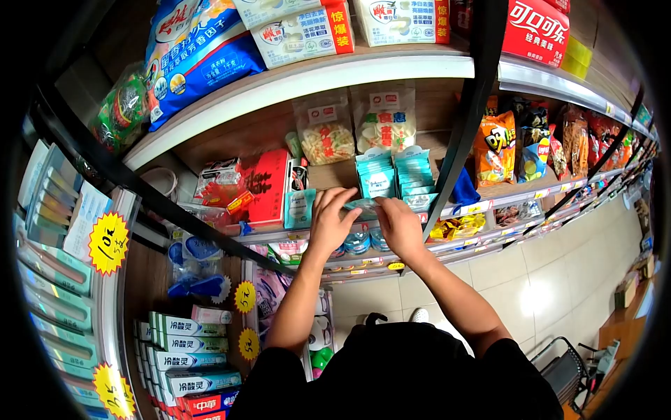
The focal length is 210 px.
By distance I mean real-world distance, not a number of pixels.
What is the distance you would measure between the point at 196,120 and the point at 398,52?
0.271 m

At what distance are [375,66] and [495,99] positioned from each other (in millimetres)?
556

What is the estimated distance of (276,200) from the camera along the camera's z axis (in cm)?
61.7

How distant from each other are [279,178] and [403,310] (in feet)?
4.430

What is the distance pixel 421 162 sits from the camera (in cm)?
50.1

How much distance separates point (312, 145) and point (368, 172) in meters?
0.205

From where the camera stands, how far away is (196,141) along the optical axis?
2.021 feet

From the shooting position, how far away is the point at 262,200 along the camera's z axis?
2.063 ft

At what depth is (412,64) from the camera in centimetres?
19.2

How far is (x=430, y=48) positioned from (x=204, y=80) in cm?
29.2

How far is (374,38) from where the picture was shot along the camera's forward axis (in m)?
0.190

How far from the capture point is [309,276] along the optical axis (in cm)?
40.1

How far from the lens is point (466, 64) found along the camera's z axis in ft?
0.595

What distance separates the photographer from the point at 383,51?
7.55 inches

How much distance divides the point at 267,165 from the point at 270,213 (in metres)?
0.195

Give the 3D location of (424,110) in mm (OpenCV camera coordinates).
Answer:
(269, -306, 599)

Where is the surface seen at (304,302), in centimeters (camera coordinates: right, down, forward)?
(-7.3, 19.4, 39.7)

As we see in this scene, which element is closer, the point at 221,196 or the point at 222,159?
the point at 221,196

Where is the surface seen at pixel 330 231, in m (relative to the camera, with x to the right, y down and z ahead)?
(-0.020, 0.049, 0.415)
